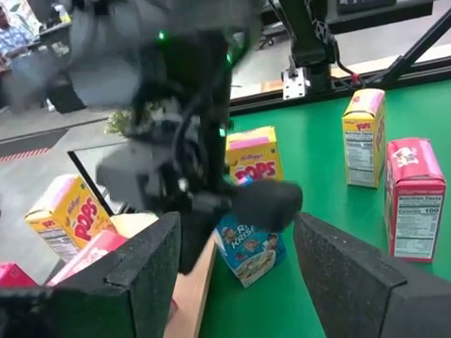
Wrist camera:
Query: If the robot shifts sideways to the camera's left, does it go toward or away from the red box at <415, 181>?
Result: away from
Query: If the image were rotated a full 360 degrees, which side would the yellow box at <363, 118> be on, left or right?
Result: right
